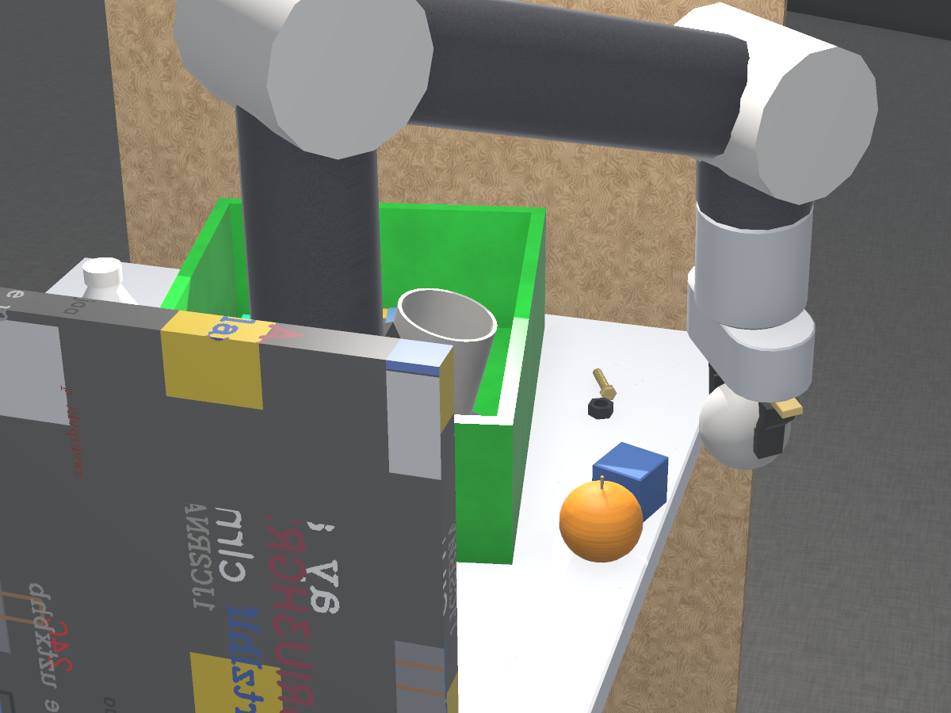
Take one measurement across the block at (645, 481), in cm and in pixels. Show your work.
Real size ≈ 5.8 cm
Endpoints: (609, 451), (666, 498)
Size in pixels = √((666 - 609)² + (498 - 451)²) = 74 px
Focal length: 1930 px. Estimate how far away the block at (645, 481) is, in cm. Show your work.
Depth = focal length · real size / size in pixels = 1930 · 5.8 / 74 = 151.3 cm
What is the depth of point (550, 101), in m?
1.071
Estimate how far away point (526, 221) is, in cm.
173.8
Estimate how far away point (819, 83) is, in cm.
114.1
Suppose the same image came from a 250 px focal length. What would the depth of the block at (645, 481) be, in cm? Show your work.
Depth = focal length · real size / size in pixels = 250 · 5.8 / 74 = 19.6 cm
